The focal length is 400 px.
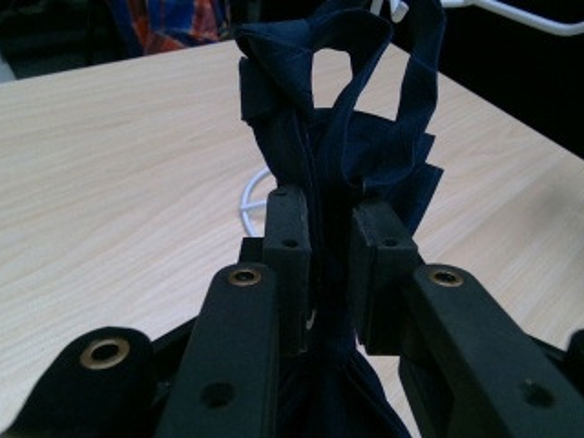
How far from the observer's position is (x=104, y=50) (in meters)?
1.47

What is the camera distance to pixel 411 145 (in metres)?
0.12

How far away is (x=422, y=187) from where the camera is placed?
0.12 metres

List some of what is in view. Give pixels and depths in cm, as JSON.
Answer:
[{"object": "dark navy cloth", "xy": [338, 137], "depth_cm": 11.0}]

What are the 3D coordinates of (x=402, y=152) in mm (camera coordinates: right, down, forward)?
(33, -20, 118)

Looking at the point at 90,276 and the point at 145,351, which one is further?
the point at 90,276

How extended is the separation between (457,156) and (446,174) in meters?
0.04

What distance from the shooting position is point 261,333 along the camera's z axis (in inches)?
2.44

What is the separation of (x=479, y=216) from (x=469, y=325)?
375mm

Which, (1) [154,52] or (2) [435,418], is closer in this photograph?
(2) [435,418]

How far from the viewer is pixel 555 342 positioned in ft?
1.03

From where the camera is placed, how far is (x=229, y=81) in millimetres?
491

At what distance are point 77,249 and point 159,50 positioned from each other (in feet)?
2.98

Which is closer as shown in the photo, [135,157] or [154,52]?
[135,157]

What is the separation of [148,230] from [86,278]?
58 mm

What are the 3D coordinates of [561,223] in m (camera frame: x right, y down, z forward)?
(0.286, 0.005, 0.416)

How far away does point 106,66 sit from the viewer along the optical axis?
18.33 inches

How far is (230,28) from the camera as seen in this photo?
1.11 m
